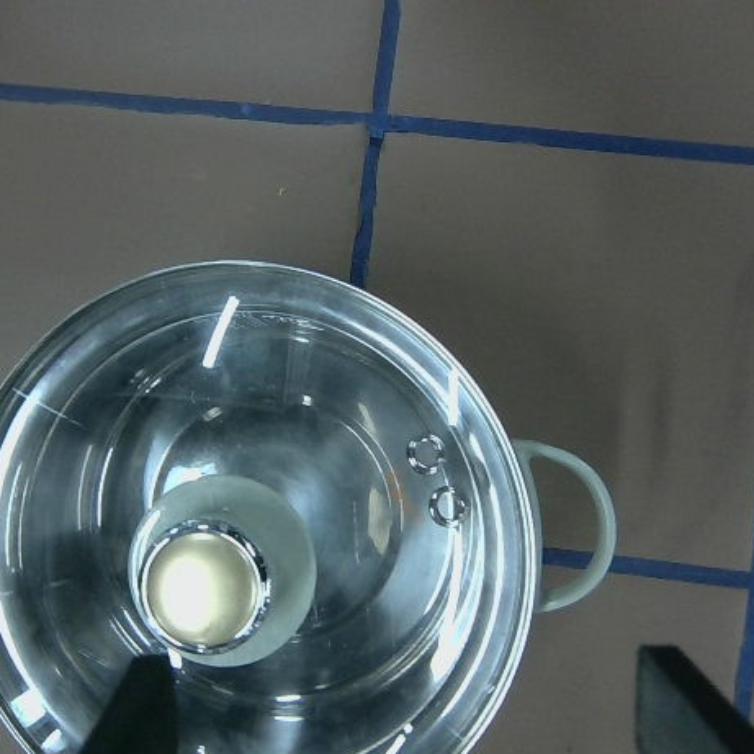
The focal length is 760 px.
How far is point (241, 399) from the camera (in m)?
0.405
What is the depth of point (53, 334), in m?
0.319
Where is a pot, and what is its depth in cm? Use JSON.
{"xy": [254, 383], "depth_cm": 40.3}
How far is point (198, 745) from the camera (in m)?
0.354
